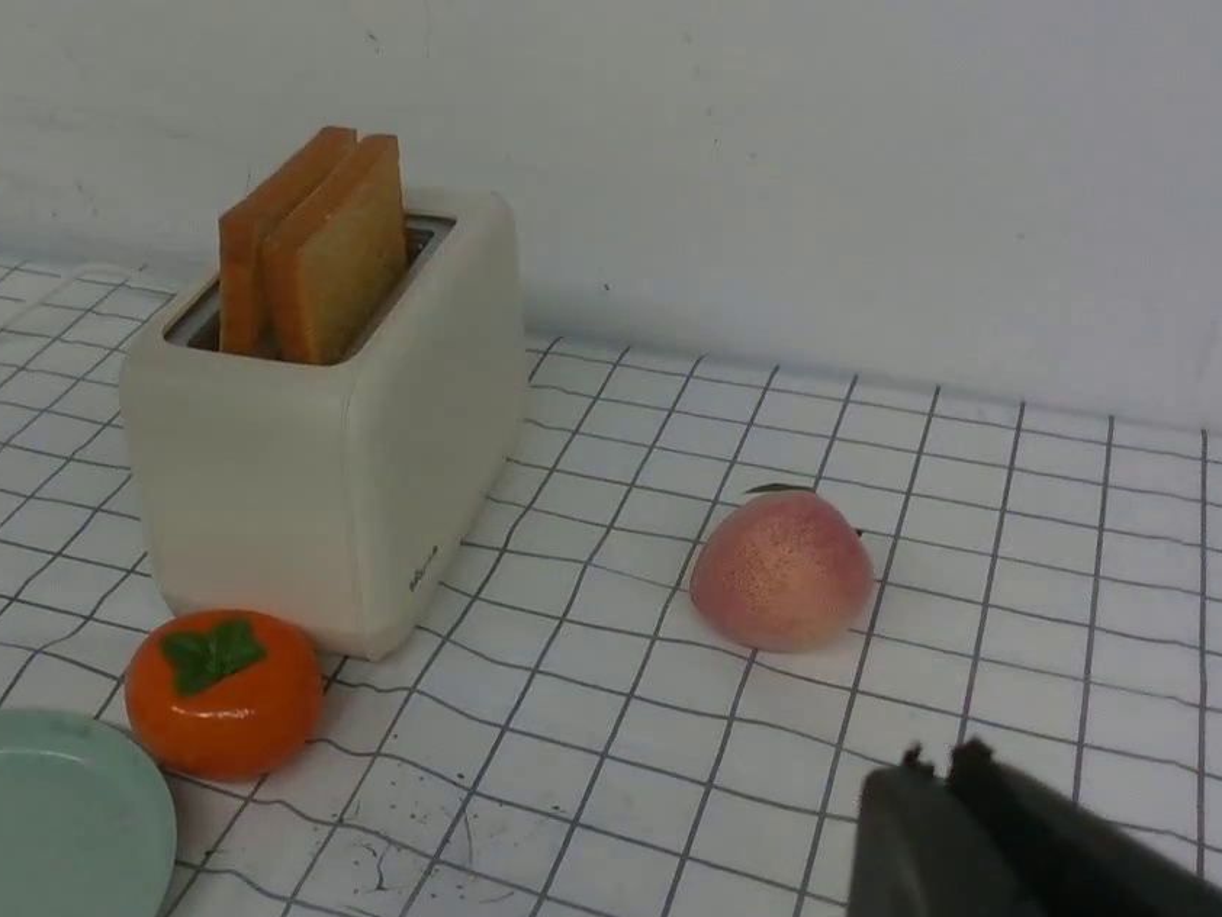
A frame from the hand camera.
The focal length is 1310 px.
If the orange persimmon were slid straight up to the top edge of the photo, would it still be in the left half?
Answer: Yes
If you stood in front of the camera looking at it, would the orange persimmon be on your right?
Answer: Yes
